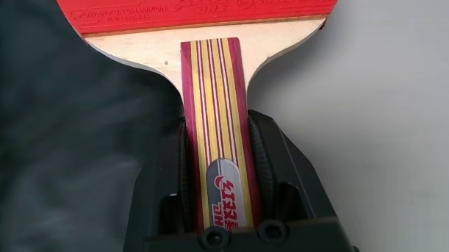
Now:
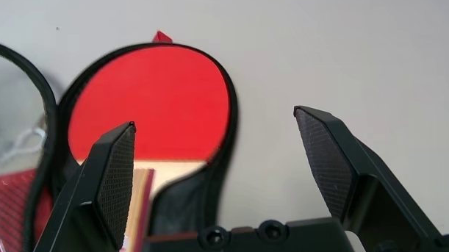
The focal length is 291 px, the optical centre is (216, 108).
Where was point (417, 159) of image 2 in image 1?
[419, 12]
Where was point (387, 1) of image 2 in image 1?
out of view
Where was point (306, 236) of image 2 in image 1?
on the gripper
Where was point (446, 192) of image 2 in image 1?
out of view
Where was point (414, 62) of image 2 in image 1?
out of view
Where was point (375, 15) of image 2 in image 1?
out of view
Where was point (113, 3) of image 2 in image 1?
out of view
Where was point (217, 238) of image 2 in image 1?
on the gripper
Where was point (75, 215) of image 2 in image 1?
on the gripper
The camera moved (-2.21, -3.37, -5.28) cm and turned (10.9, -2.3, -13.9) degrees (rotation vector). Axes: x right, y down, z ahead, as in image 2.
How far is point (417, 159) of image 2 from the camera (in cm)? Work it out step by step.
Same point in image 1: (419, 12)
Lens distortion: small
With the camera's turn undone = (419, 12) rotated by (-10.9, 2.3, 13.9) degrees = (442, 120)
Disparity in y = 120 - 159 = -39 px
Pixels from centre = 120 - 108 = 12 px
Depth = (focal length · move down - pixels from centre · move ahead) / disparity = (291 · (-3.37) - 12 · (-5.28)) / (-39) = (-980.67 - (-63.36)) / (-39) = -917.31 / (-39) = 23.5 cm
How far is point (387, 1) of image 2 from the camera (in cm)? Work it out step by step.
Same point in image 1: out of view, so can't triangulate
Depth by eye ≈ 32.7 cm
